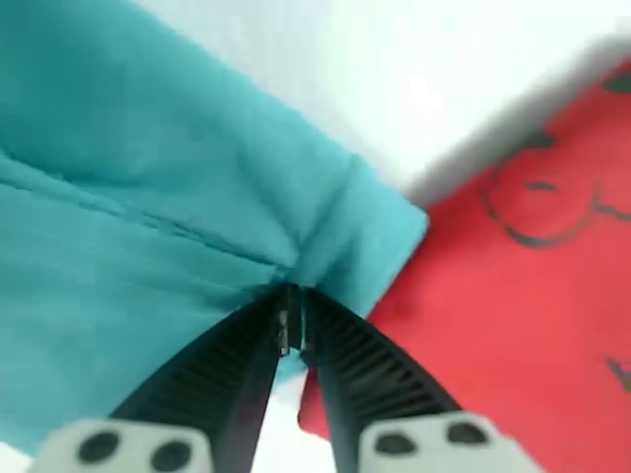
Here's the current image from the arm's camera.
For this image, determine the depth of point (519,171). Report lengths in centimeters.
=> 11.3
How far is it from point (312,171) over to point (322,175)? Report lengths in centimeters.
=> 0.3
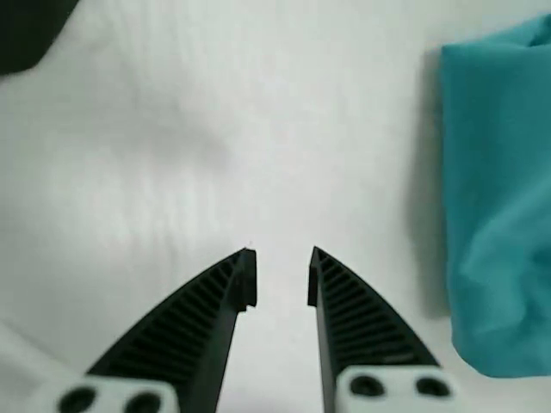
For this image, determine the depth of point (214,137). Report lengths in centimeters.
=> 15.5
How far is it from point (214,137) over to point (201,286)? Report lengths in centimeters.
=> 6.8
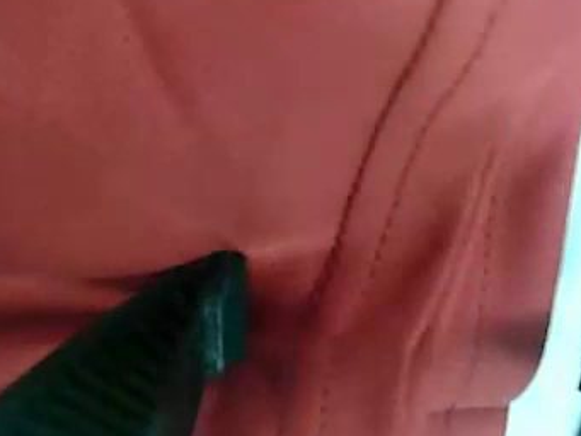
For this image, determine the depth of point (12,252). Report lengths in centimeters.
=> 11.8
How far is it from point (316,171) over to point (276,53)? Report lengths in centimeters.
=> 1.9
